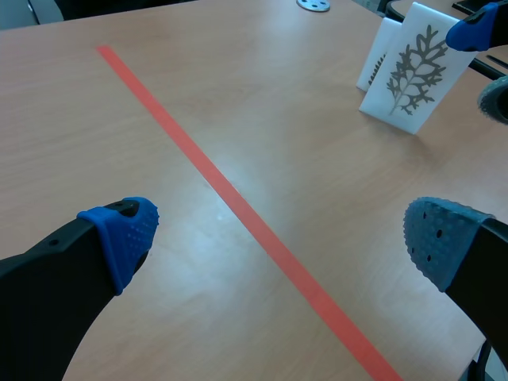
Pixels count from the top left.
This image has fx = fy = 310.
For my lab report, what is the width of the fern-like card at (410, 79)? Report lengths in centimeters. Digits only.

8.3

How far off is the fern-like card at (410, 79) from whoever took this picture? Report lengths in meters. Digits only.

0.397

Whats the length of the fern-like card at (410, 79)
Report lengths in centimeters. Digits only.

14.2

